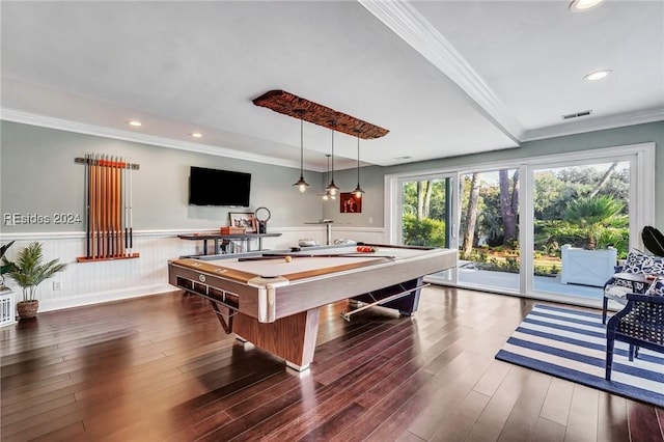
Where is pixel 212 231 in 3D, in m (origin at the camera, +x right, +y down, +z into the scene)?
(-2.15, 0.20, 5.45)

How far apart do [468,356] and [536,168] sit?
334 cm

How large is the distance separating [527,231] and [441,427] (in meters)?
3.87

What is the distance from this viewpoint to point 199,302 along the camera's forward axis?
14.5 feet

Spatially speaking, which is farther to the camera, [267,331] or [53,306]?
[53,306]

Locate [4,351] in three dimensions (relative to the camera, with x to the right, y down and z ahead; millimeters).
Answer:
(-2920, 1161, 2709)

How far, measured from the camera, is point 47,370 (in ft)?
7.83

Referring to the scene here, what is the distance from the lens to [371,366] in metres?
2.50

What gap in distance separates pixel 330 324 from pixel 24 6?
3.43 m

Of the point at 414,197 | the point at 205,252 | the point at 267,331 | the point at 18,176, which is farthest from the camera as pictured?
the point at 414,197

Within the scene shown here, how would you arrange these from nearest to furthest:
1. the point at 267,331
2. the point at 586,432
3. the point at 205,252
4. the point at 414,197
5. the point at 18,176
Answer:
the point at 586,432 → the point at 267,331 → the point at 18,176 → the point at 205,252 → the point at 414,197

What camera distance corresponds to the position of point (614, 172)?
4008 millimetres

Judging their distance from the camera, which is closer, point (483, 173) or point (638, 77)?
point (638, 77)

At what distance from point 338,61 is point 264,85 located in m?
0.75

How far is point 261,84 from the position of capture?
2605 mm

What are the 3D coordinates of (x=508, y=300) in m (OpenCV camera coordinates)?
(2.63, 1.18, 4.52)

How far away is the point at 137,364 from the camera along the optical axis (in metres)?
2.51

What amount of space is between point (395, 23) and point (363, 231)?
5087 mm

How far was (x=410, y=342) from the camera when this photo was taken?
297 cm

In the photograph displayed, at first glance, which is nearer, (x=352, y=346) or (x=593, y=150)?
(x=352, y=346)

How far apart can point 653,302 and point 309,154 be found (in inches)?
199

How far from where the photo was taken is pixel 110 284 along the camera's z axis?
4.41 meters

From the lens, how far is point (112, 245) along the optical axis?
4352 mm
